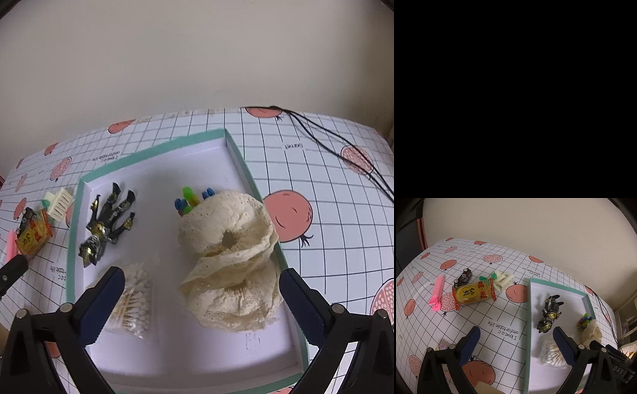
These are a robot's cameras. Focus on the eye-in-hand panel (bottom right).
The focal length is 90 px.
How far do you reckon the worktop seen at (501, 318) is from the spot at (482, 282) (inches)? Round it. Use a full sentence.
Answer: The segment joining the worktop seen at (501, 318) and the spot at (482, 282) has a length of 4 inches.
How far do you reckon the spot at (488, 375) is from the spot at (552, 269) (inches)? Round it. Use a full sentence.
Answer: The segment joining the spot at (488, 375) and the spot at (552, 269) has a length of 16 inches.
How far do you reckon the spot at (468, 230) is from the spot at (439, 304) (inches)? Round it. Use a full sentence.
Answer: The segment joining the spot at (468, 230) and the spot at (439, 304) has a length of 19 inches.
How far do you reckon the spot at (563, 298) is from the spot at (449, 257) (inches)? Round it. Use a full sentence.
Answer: The segment joining the spot at (563, 298) and the spot at (449, 257) has a length of 18 inches.
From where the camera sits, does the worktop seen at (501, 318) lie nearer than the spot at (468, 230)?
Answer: yes
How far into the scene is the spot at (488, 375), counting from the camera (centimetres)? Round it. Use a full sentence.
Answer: Along the camera's viewing axis, the spot at (488, 375) is 13 centimetres out.
